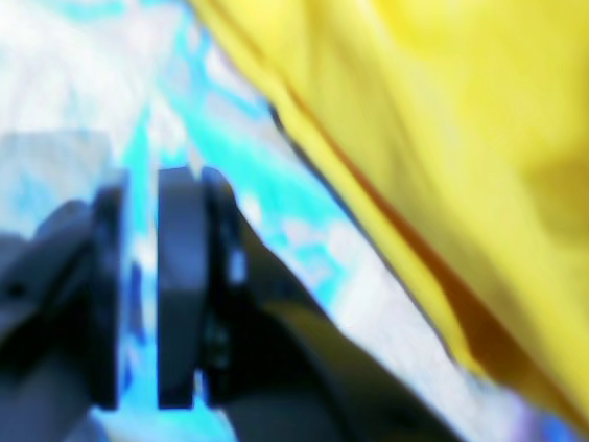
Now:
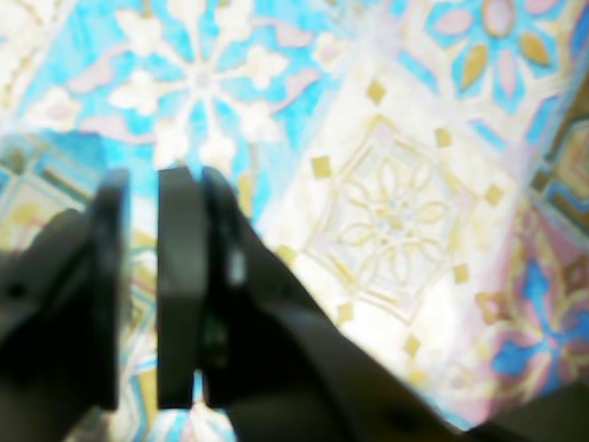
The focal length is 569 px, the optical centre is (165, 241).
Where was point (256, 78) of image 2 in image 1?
hidden
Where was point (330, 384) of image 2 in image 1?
on the gripper
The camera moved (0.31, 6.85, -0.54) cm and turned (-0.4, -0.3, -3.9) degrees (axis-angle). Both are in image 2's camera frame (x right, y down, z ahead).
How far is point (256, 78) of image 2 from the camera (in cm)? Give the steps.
Match in image 1: hidden, so can't triangulate
Estimated depth ≈ 18.4 cm
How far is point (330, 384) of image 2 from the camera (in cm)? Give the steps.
Match in image 1: it moves with the camera, so can't triangulate
Estimated depth ≈ 6.9 cm
